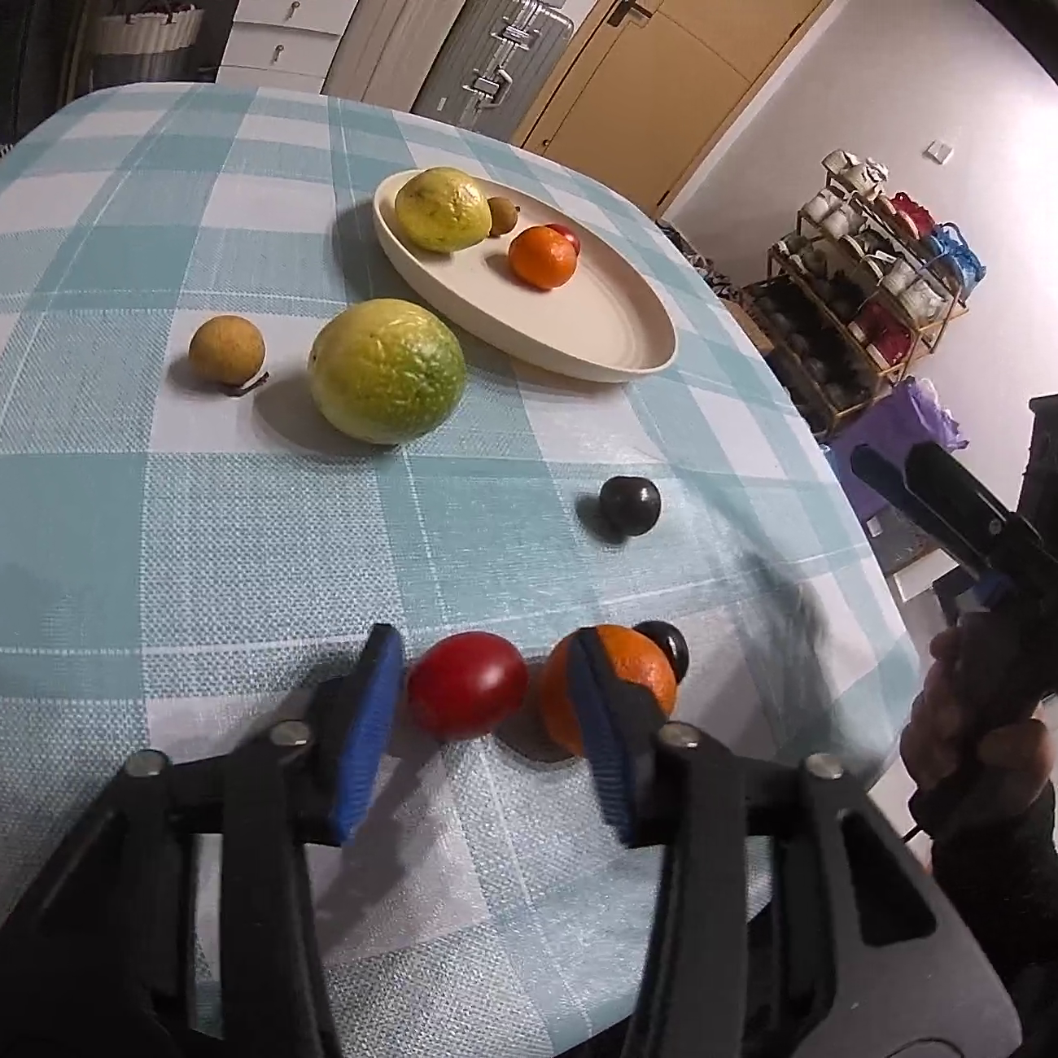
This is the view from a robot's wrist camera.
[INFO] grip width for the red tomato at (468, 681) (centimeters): 3.7
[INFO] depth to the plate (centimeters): 34.3
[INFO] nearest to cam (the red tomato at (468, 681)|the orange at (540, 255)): red tomato
